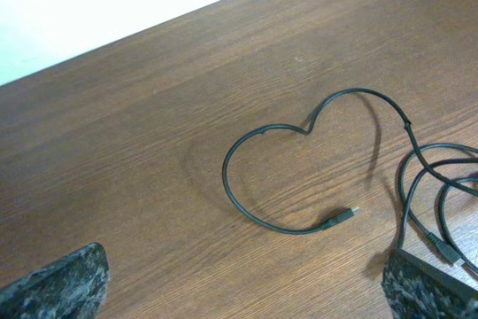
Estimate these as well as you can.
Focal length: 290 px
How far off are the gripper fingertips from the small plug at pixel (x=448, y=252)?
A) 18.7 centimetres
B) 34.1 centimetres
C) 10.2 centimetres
B
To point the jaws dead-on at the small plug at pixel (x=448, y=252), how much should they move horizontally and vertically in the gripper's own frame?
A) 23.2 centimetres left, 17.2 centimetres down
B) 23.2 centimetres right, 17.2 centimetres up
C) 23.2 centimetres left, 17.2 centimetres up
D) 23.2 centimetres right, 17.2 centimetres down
D
